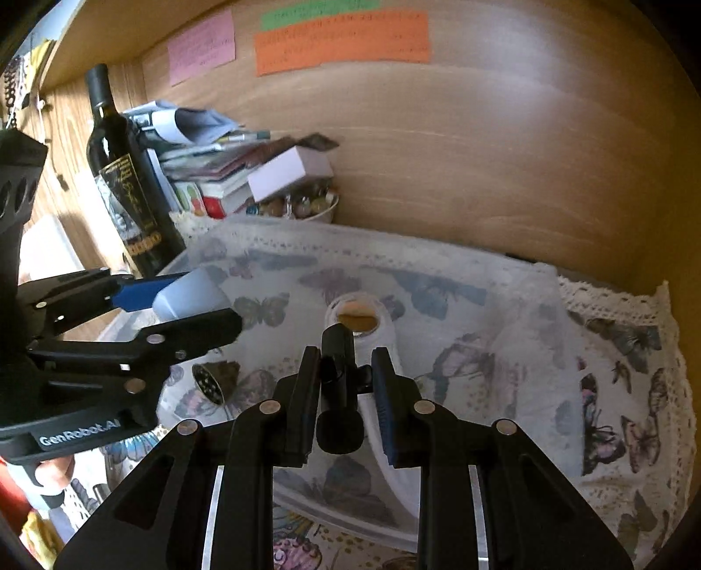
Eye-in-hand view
what is distance of the spot at (403, 244) to the camera -> I'd say 26.1 cm.
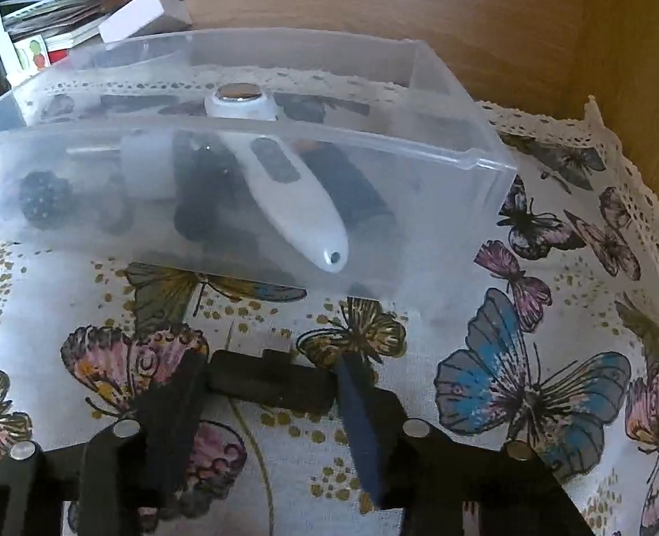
what is distance of the spot at (322, 235) to the camera -> I'd say 12.0 cm.
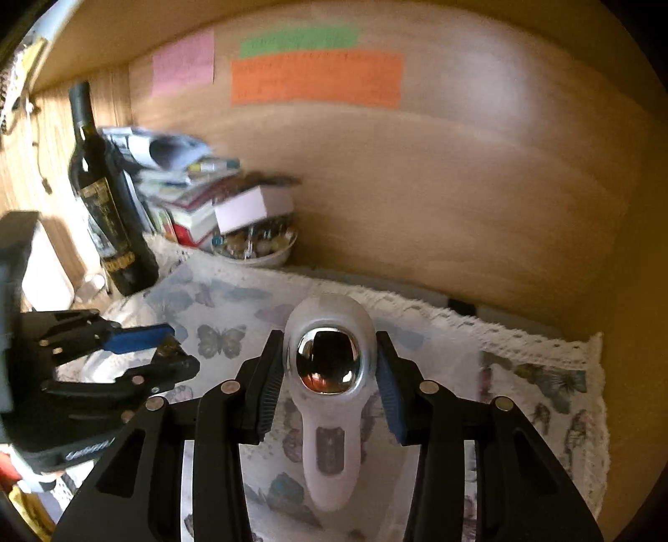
what is distance of the spot at (461, 74) to the camera -> I'd say 15.9 cm.
